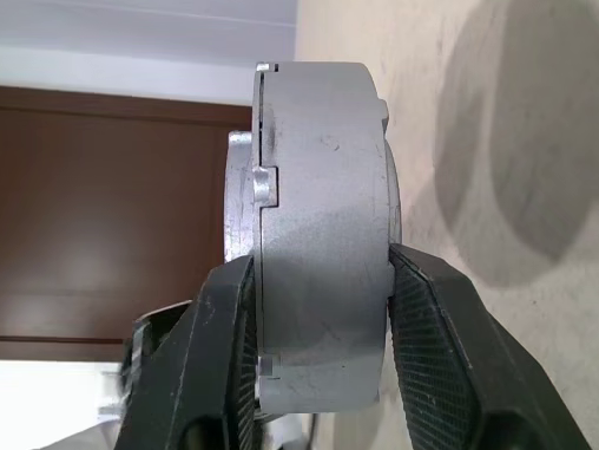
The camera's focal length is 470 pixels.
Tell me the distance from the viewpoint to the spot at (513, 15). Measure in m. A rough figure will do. roughly 0.15 m
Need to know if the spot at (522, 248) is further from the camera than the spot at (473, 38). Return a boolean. false
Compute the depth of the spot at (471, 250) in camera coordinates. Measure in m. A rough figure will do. roughly 0.18 m
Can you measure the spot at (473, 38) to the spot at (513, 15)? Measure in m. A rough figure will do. roughly 0.03 m
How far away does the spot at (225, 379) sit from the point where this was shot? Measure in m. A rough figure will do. roughly 0.06 m
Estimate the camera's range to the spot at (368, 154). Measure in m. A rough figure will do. roughly 0.09 m
